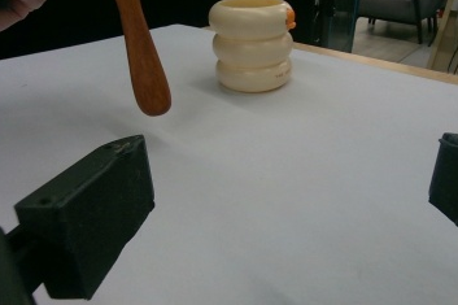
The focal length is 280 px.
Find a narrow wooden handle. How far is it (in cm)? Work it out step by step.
Location: (149, 83)
Opposite edges: (127, 56), (155, 49)
Span in the image = √((155 - 127)² + (56 - 49)²) = 29 px
True span ≈ 2.3 cm
Distance from the camera = focal length · true span / span in the image = 280 · 2.3 / 29 = 22.2 cm
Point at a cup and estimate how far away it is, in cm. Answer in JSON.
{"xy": [251, 21], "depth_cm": 30.8}
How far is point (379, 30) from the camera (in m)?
3.462
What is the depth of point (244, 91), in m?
0.356
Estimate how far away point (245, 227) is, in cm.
19.1
